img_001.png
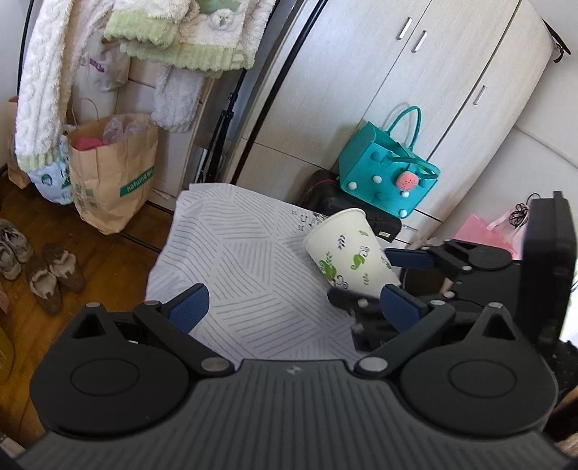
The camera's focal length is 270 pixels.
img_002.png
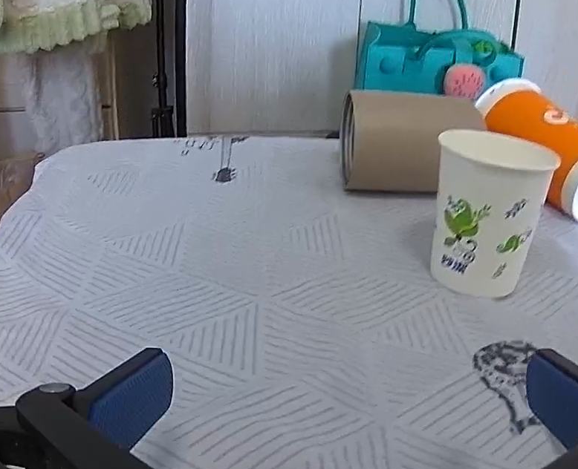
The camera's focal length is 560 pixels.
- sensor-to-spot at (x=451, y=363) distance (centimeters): 24.6
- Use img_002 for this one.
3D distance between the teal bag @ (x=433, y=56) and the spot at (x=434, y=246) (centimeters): 68.0
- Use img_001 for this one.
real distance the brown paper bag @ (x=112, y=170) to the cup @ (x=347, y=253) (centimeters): 73.6
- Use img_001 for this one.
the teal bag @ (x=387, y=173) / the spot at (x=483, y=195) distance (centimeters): 66.7
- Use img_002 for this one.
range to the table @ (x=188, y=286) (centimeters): 29.8
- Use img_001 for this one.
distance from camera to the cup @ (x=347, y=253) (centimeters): 22.4
